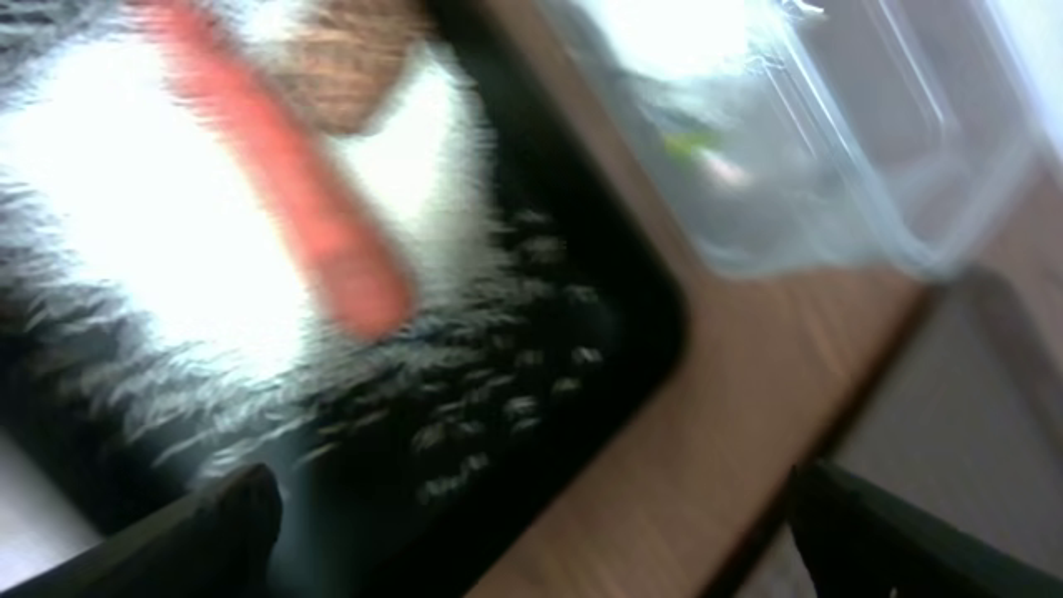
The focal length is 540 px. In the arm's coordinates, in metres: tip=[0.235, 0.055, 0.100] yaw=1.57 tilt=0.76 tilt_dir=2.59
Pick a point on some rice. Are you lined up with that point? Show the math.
Rice: pixel (132, 235)
Where the gripper would land if lowered straight down: (396, 440)
Offset right in the picture ~ -0.085 m
Offset up in the picture ~ 0.064 m
Picture right, in the arm's axes = (cos(yaw), sin(yaw)) = (cos(1.57), sin(1.57)) = (0.001, 1.000)
Picture up, in the arm's axes = (-sin(yaw), cos(yaw)) = (-1.000, 0.001)
Move = offset right * picture right + offset up * picture up = -0.085 * (0.001, 1.000) + 0.064 * (-1.000, 0.001) = (-0.064, -0.085) m
Goal = tip + move = (0.235, 0.055) + (-0.064, -0.085) = (0.171, -0.030) m
Distance to move = sqrt((-0.064)**2 + (-0.085)**2) = 0.106 m
Lined up (within 0.02 m)? 0.106 >= 0.02, so no
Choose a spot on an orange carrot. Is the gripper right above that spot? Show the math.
Orange carrot: pixel (283, 183)
Where the gripper would land if lowered straight down: (396, 440)
Offset right in the picture ~ -0.043 m
Offset up in the picture ~ 0.080 m
Picture right, in the arm's axes = (cos(yaw), sin(yaw)) = (cos(1.57), sin(1.57)) = (0.001, 1.000)
Picture up, in the arm's axes = (-sin(yaw), cos(yaw)) = (-1.000, 0.001)
Move = offset right * picture right + offset up * picture up = -0.043 * (0.001, 1.000) + 0.080 * (-1.000, 0.001) = (-0.080, -0.043) m
Goal = tip + move = (0.235, 0.055) + (-0.080, -0.043) = (0.155, 0.012) m
Distance to move = sqrt((-0.080)**2 + (-0.043)**2) = 0.091 m
Lined up (within 0.02 m)? 0.091 >= 0.02, so no
